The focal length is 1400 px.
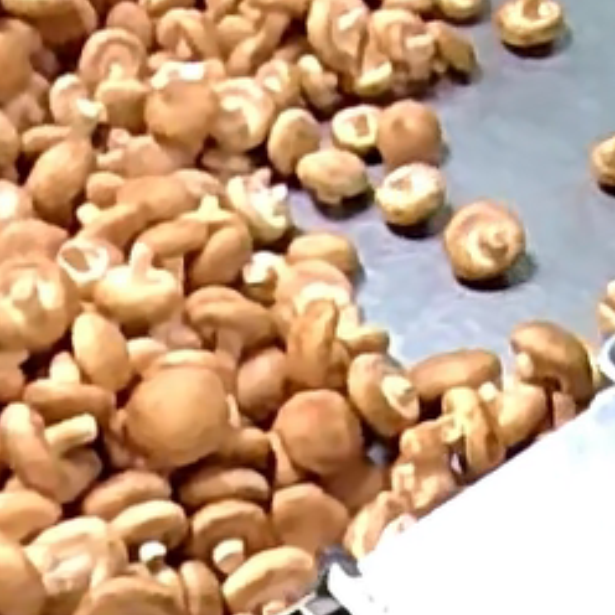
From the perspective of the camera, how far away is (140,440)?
71.6cm

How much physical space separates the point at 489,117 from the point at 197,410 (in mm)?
375

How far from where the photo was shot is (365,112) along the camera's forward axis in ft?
3.22

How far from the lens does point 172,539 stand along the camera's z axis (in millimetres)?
699

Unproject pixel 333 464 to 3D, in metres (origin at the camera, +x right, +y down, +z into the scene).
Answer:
(0.014, 0.082, 0.736)

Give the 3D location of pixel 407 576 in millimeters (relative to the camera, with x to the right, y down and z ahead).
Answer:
(39, 104, 539)

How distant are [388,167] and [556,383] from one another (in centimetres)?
25.0

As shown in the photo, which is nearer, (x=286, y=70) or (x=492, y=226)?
(x=492, y=226)

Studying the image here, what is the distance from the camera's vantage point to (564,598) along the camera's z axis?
0.52 m

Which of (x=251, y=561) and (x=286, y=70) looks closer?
(x=251, y=561)

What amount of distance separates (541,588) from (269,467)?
256mm

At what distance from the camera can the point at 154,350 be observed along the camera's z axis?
78.1 centimetres

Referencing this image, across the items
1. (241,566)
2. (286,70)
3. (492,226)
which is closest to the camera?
(241,566)

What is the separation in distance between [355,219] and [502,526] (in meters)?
0.42

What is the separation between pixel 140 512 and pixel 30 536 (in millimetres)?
53

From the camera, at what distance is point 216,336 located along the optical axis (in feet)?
2.65

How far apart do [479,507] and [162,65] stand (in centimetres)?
53.5

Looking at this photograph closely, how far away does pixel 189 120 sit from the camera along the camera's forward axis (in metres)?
0.94

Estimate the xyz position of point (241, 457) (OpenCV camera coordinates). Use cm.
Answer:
(-3.4, 7.8, 73.8)

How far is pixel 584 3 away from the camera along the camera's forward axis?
106.9 cm

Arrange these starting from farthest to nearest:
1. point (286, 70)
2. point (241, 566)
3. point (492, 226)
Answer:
point (286, 70) → point (492, 226) → point (241, 566)

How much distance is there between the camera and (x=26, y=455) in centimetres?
69.2
